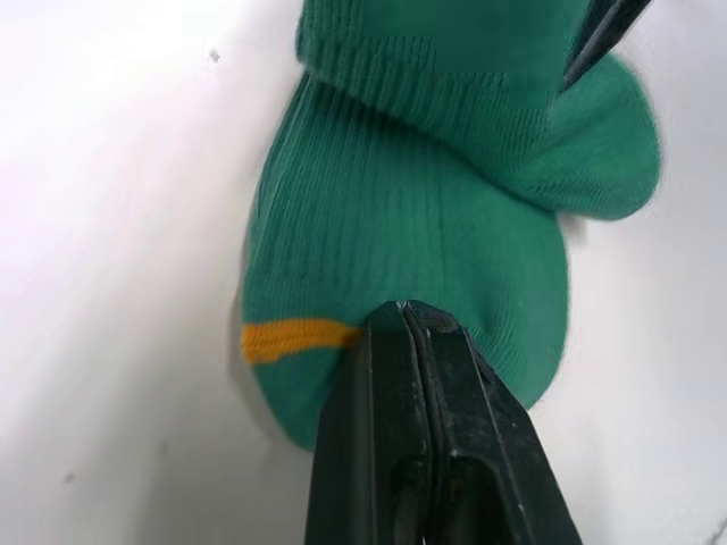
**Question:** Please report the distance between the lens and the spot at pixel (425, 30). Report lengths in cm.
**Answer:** 8.4 cm

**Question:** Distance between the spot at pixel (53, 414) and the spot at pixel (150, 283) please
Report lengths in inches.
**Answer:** 1.4 in

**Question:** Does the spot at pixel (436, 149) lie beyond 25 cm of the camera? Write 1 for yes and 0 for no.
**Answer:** 0

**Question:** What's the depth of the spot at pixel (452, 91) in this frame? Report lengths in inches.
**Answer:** 3.8 in

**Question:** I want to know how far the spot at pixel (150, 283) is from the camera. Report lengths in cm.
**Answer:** 11.1 cm

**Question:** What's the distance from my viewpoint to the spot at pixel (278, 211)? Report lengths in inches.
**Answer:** 3.9 in

